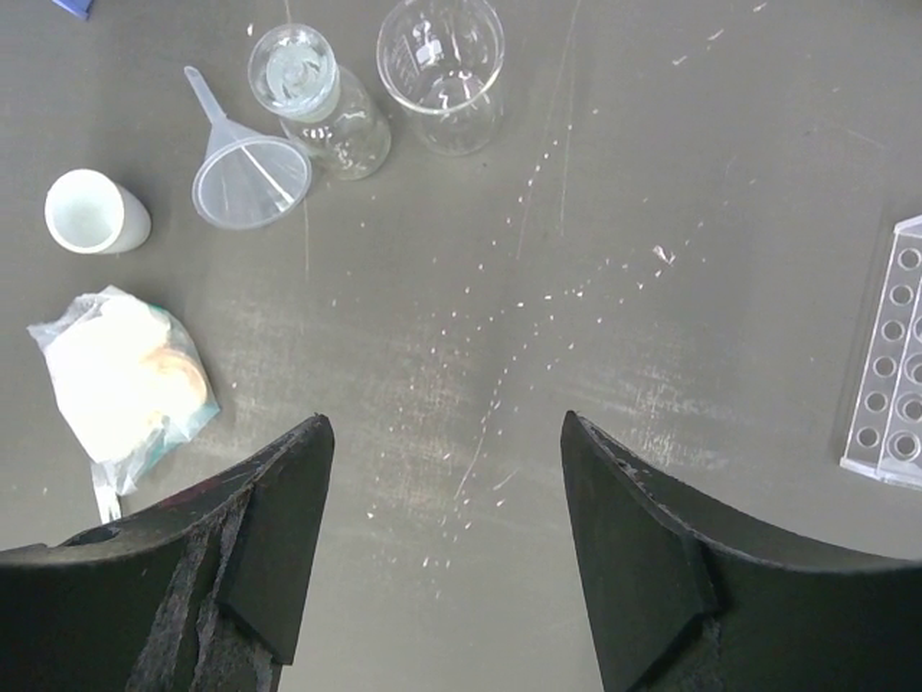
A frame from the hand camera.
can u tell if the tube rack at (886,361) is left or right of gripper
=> right
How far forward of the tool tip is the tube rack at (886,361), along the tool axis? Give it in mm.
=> 105
